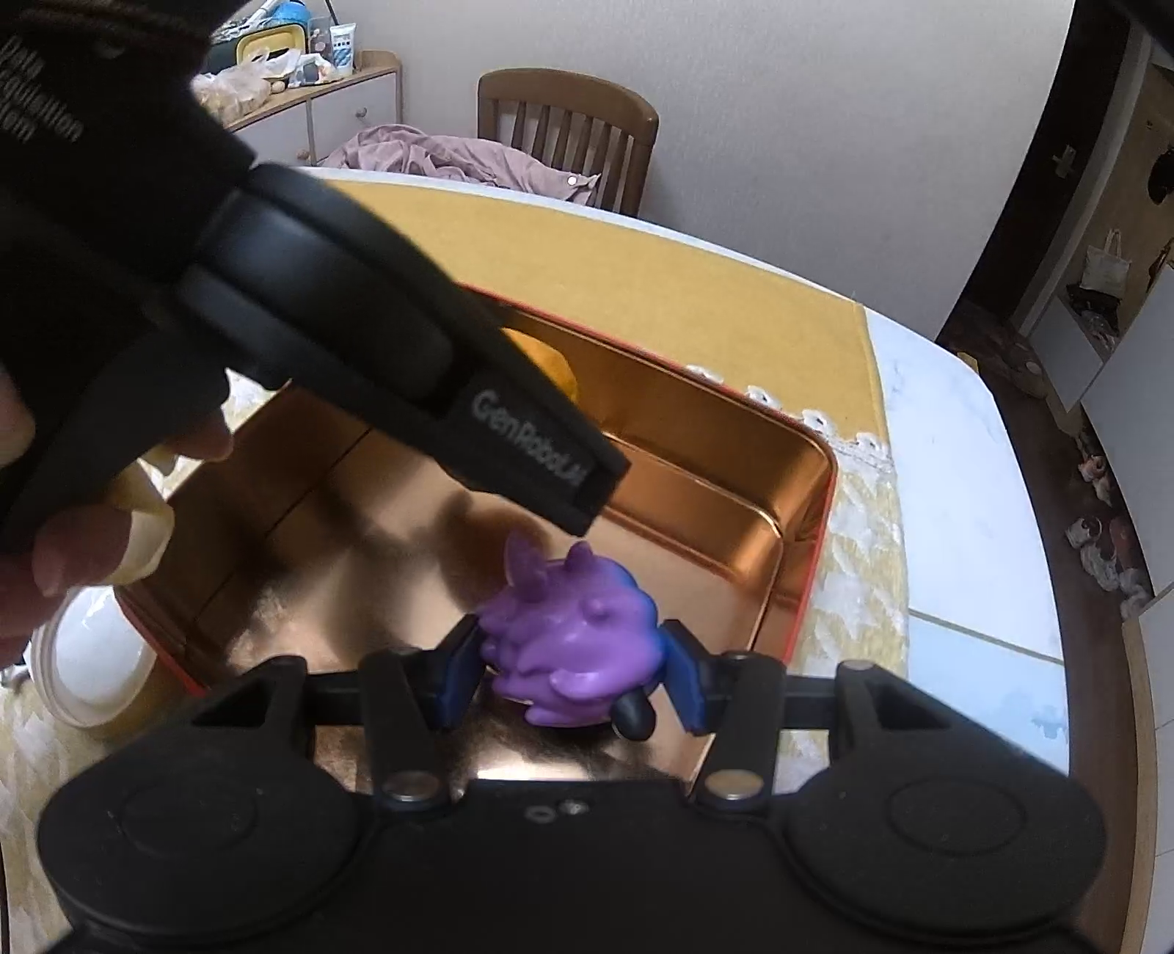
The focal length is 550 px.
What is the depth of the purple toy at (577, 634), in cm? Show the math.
True size ≈ 4.2 cm
Edges: (481, 624), (660, 643)
Size in pixels = √((660 - 481)² + (643 - 624)²) = 180 px
Depth = focal length · true size / size in pixels = 550 · 4.2 / 180 = 12.8 cm
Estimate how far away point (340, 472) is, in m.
0.224
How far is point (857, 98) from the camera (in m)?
0.700
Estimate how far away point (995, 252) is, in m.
1.889
